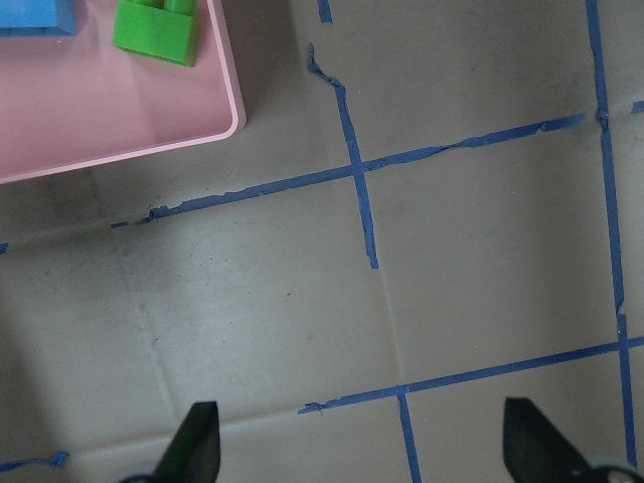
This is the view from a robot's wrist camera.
To point right at the green block at pixel (156, 31), the image-frame shift for the gripper is up.
Along the tool axis, the green block at pixel (156, 31) sits beyond the tool tip by 249 millimeters.
The sideways correction needed to align the end effector with the green block at pixel (156, 31) is 154 millimeters to the left.
